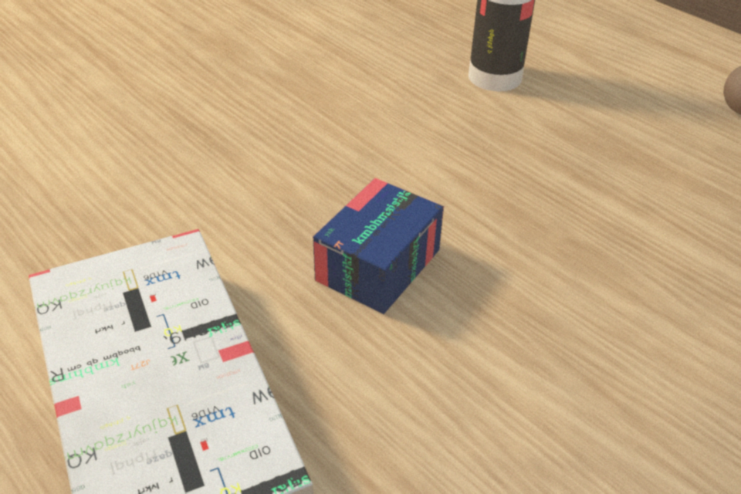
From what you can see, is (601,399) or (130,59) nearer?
(601,399)

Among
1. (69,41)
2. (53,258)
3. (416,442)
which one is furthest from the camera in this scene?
(69,41)

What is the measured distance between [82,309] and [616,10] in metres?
0.572

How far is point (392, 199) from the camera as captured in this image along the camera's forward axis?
476 millimetres

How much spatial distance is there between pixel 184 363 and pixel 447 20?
1.518 ft

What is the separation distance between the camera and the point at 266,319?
17.86 inches

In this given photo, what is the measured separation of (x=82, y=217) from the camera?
0.517 metres

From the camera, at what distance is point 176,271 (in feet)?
1.410

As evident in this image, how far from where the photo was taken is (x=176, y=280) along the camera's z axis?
42.5cm

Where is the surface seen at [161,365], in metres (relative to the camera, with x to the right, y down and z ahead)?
(-0.102, 0.058, 0.382)

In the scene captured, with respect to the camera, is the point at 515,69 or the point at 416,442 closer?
the point at 416,442

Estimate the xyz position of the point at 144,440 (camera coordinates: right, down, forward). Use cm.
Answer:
(-10.1, 8.7, 35.2)

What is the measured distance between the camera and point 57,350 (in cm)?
38.8

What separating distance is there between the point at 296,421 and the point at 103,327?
10.9 centimetres

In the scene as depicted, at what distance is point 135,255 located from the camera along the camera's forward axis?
1.439ft

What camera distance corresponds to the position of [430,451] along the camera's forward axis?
0.392m

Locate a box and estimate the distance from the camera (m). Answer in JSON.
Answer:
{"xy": [377, 244], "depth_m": 0.446}

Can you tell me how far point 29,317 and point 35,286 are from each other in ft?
0.136
